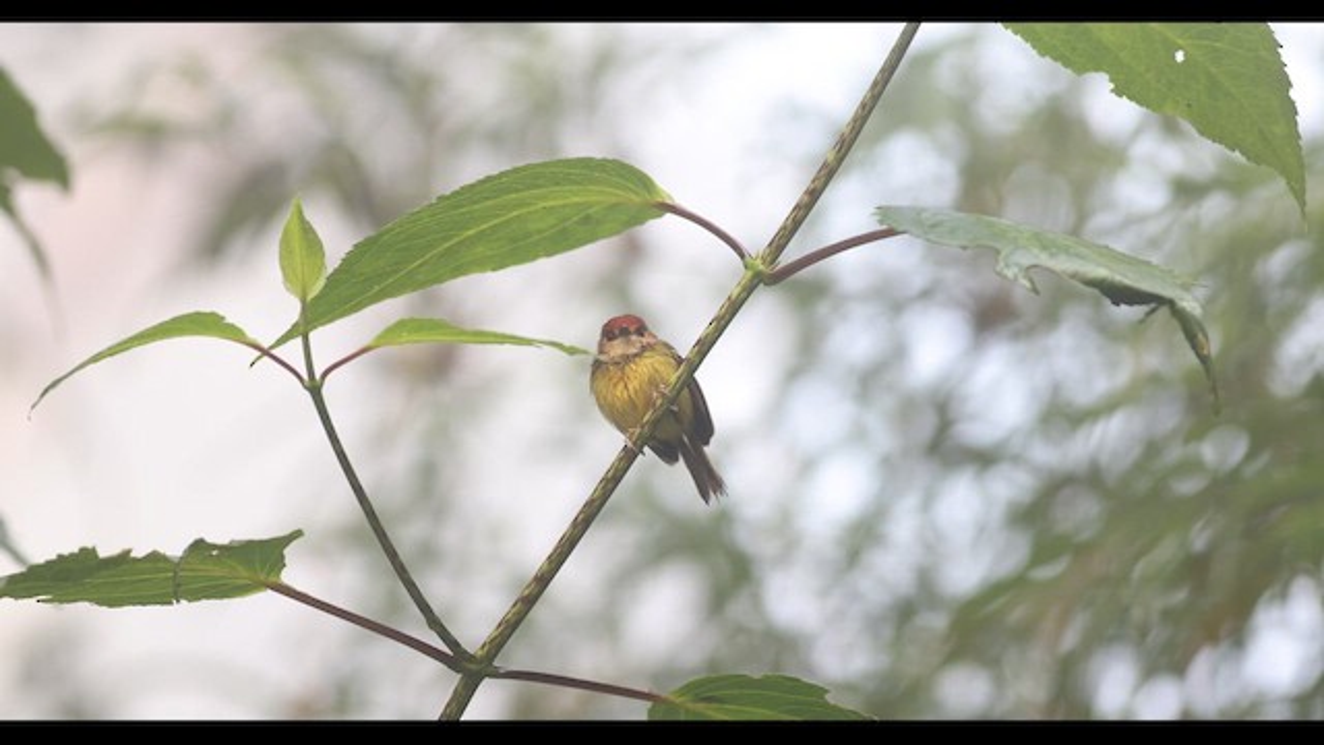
**From this photo, how wide is the green leaf at <487, 232>? Measure in millimetres.**
Approx. 37 mm

**Give me the longest visible dimension of the green leaf at <487, 232>. Measure in millimetres.**
Approx. 177 mm

**How far apart are the green leaf at <487, 232> and the diagonal branch at <677, 383> in real space, point to point? Measure in millimetres.**
Approx. 121 mm

**Quick one: depth of the green leaf at <487, 232>? Measure in millimetres.**
Approx. 1065 mm

